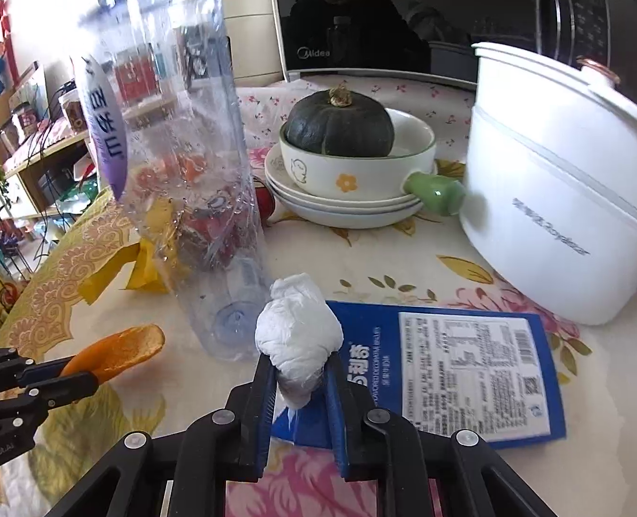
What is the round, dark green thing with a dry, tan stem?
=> A squash
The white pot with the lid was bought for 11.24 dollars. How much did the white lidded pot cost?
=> The white lidded pot cost 11.24 dollars.
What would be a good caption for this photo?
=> A robot gripper holds a crumpled tissue above a cluttered table with a flowered cloth.
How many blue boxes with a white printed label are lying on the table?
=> One
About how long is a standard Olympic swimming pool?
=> A standard Olympic swimming pool is 50 metres long.
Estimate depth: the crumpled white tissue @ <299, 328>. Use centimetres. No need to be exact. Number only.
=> 11
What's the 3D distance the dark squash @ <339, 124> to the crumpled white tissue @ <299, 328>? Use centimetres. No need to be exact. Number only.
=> 18
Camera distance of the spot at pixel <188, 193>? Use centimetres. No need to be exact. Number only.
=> 10
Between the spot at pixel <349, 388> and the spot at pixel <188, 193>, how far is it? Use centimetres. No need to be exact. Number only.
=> 9
